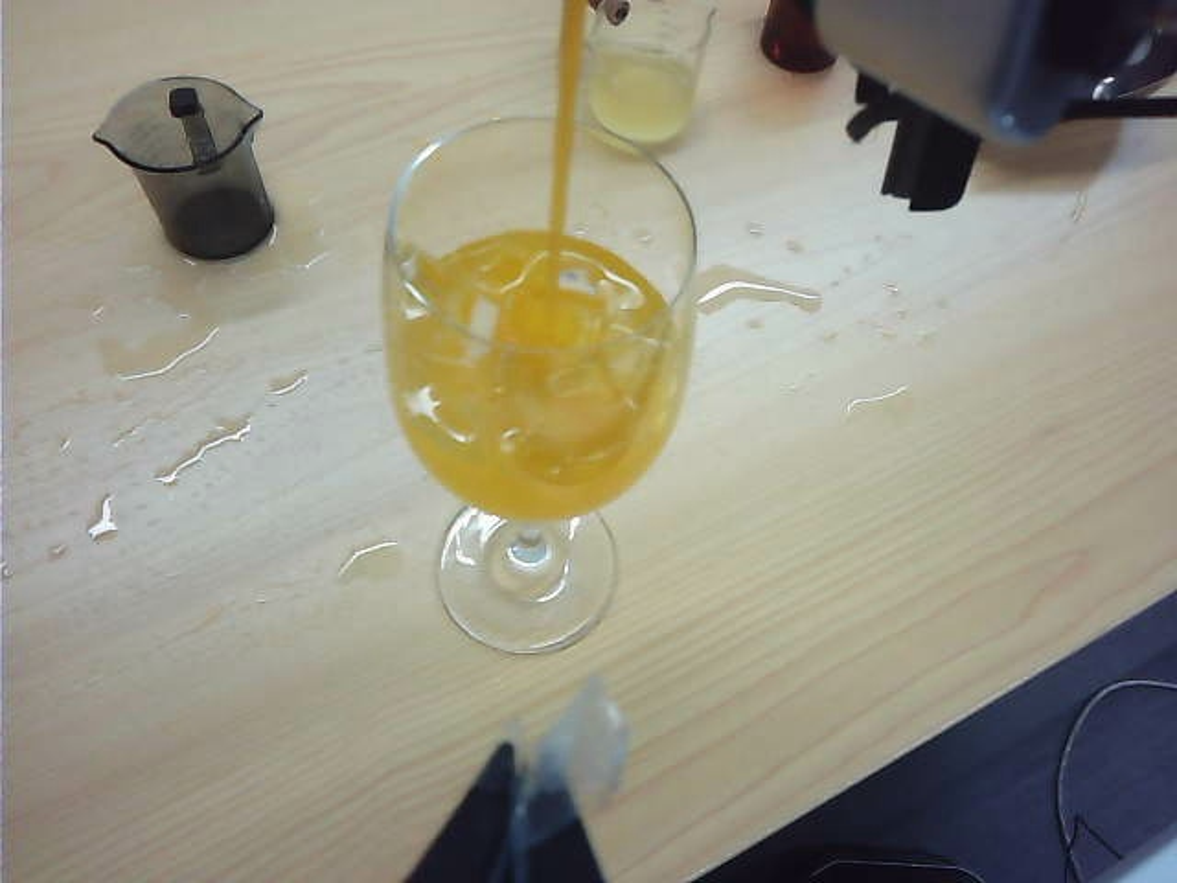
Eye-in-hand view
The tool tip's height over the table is twenty-three centimetres.
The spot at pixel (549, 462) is sixteen centimetres above the table.
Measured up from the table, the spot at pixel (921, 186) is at twenty-one centimetres.
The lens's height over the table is thirty-three centimetres.
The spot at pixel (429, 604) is zero centimetres above the table.
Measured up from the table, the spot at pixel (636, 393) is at seventeen centimetres.
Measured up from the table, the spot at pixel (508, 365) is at nineteen centimetres.
